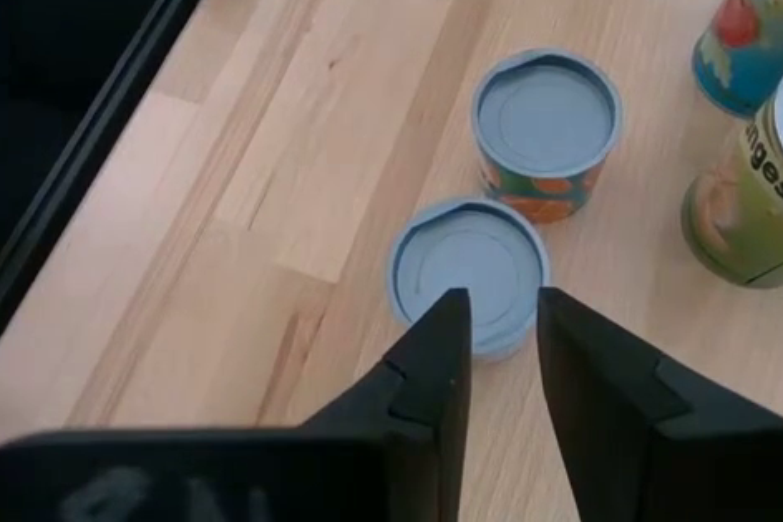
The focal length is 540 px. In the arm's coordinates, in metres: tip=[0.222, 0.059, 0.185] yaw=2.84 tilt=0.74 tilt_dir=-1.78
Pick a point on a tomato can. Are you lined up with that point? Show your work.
Tomato can: pixel (546, 118)
Spot straight below the gripper: (506, 385)
Gap right in the picture ≈ 0.021 m
Gap up in the picture ≈ 0.109 m
Picture right, in the arm's axes = (cos(yaw), sin(yaw)) = (cos(2.84), sin(2.84)) = (-0.955, 0.297)
Picture up, in the arm's axes = (-sin(yaw), cos(yaw)) = (-0.297, -0.955)
Move = gap right * picture right + gap up * picture up = 0.021 * (-0.955, 0.297) + 0.109 * (-0.297, -0.955) = (-0.052, -0.098) m
New position = tip + move = (0.222, 0.059) + (-0.052, -0.098) = (0.170, -0.039) m
Length of the move = sqrt((-0.052)^2 + (-0.098)^2) = 0.111 m
Lined up (within 0.02 m)? 0.111 >= 0.02, so no
